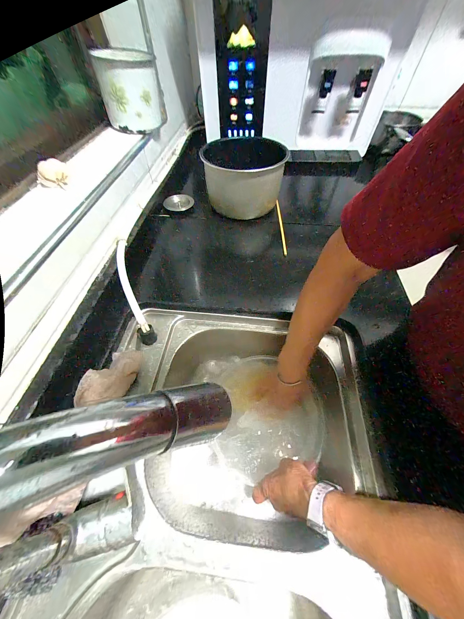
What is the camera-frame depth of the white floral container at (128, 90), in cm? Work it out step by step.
Edge pixels: (120, 48), (138, 134)
Real size across the view ≈ 21.1 cm
Apparent size = sqrt((138 - 120)^2 + (134 - 48)^2) = 88 px
Focal length ≈ 220 px
Depth = focal length * real size / apparent size = 220 * 21.1 / 88 = 52.8 cm
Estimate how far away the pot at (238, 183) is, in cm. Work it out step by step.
Edge pixels: (199, 155), (289, 155)
Real size across the view ≈ 24.3 cm
Apparent size = 289 - 199 = 90 px
Depth = focal length * real size / apparent size = 220 * 24.3 / 90 = 59.4 cm
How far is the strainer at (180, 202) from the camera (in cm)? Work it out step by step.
Edge pixels: (162, 203), (194, 203)
Real size across the view ≈ 9.1 cm
Apparent size = 194 - 162 = 32 px
Depth = focal length * real size / apparent size = 220 * 9.1 / 32 = 62.6 cm
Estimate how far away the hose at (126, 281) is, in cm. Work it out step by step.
Edge pixels: (118, 240), (143, 332)
Real size across the view ≈ 19.2 cm
Apparent size = sqrt((143 - 118)^2 + (332 - 240)^2) = 95 px
Depth = focal length * real size / apparent size = 220 * 19.2 / 95 = 44.5 cm
